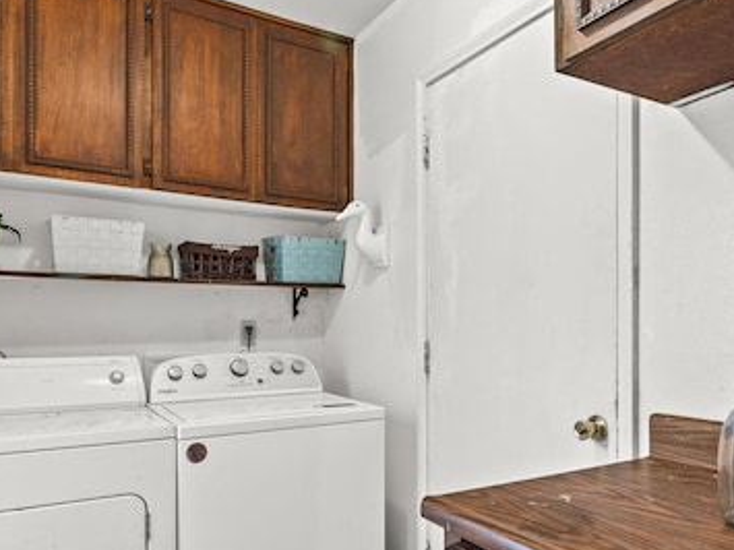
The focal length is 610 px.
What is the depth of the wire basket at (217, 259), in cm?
244.3
